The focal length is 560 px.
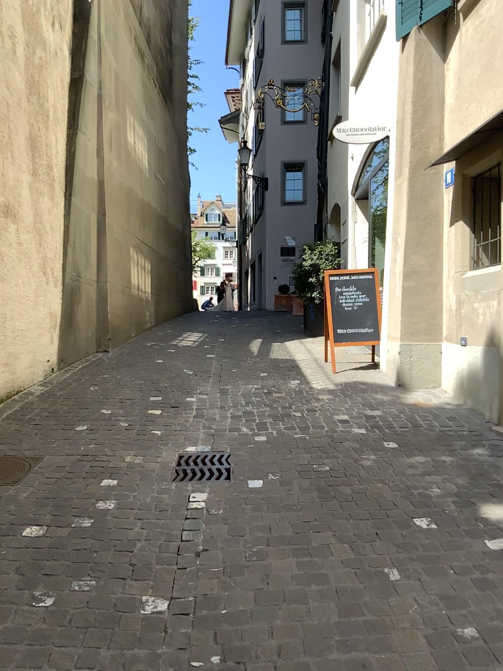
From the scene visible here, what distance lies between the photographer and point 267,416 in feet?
15.4

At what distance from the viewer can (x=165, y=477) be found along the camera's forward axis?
3449 millimetres

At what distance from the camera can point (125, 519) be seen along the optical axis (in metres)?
2.88

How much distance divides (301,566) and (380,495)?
2.81ft

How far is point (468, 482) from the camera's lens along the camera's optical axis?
3.28 m

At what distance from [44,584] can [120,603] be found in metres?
0.34

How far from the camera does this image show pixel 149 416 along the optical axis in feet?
15.3

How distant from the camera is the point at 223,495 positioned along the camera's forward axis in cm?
320

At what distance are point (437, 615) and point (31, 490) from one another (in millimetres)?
2253

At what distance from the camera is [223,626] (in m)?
2.09

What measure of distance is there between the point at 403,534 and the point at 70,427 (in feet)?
8.93

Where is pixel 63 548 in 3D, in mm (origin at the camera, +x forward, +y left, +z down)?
(2584, 877, 990)

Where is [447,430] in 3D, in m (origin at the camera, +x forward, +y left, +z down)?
(4.25, -1.49, 0.73)

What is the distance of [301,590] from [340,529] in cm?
54

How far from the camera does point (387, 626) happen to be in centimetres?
207

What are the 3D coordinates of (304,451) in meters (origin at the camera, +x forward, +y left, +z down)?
(3.89, -0.36, 0.82)

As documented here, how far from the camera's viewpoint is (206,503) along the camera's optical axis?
3.09 metres
